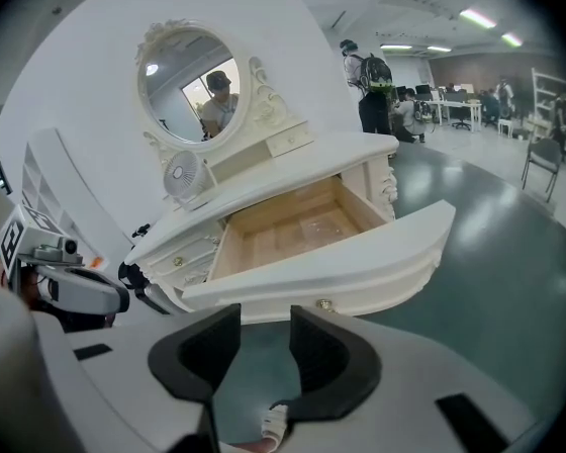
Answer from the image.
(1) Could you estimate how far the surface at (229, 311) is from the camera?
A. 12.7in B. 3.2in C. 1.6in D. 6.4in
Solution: B
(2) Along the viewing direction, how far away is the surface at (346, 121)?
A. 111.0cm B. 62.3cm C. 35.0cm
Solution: B
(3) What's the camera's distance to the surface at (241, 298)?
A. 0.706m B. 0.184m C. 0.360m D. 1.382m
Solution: B
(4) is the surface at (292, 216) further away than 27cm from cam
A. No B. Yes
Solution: B
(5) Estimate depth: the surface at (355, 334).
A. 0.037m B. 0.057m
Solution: B
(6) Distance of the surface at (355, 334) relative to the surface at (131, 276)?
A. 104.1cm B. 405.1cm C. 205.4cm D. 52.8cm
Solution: A
